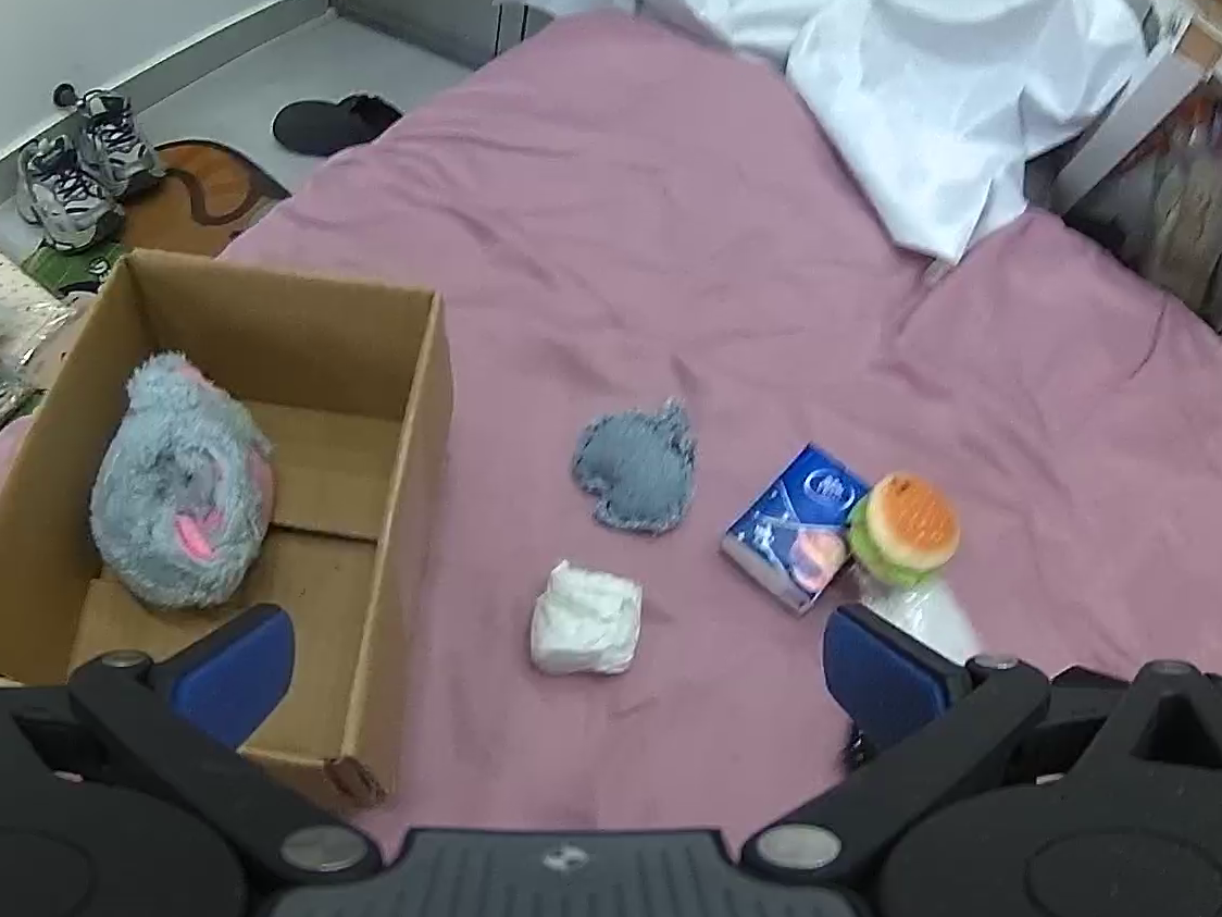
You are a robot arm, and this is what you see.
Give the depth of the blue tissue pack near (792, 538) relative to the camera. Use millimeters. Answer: Somewhere near 364 millimeters.
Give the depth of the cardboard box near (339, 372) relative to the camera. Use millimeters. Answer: Somewhere near 376 millimeters.
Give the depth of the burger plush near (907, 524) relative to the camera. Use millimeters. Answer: Somewhere near 339 millimeters.
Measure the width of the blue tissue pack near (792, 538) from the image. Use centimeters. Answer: Somewhere near 5.1 centimeters.
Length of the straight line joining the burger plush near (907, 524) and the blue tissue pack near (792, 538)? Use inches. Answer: I'd say 2.2 inches.
